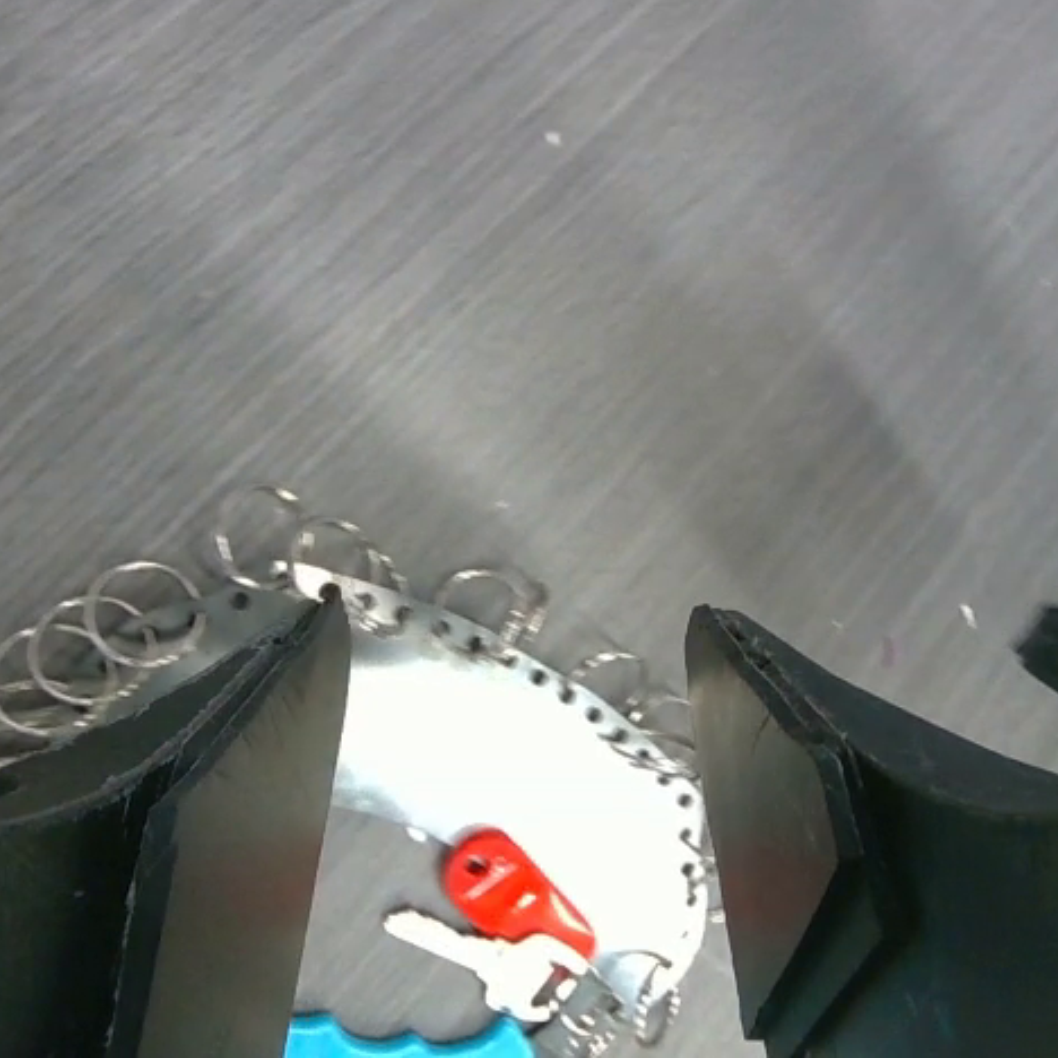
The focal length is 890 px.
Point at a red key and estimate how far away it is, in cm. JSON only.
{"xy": [498, 887], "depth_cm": 21.7}
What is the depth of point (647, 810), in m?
0.237
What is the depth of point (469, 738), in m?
0.214
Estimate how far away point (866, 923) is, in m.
0.075
